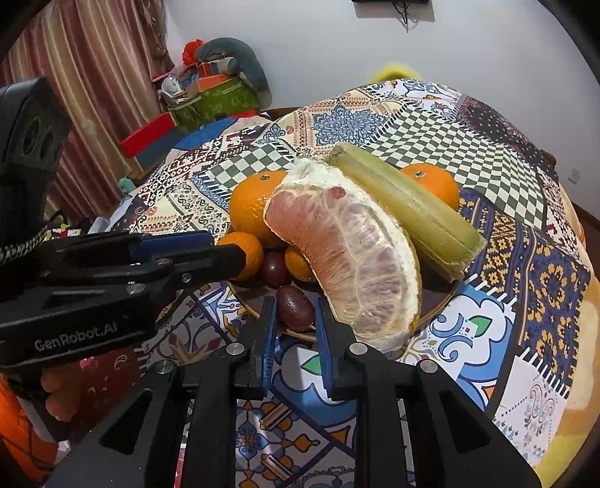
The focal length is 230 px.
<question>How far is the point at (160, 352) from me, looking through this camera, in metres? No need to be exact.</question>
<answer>0.14</answer>
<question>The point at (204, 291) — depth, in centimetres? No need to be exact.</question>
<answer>17</answer>
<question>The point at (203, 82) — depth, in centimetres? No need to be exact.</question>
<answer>109</answer>
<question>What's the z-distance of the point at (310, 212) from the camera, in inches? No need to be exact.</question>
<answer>5</answer>
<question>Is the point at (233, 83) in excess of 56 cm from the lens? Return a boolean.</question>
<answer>True</answer>
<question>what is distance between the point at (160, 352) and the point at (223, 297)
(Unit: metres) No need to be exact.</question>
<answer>0.07</answer>
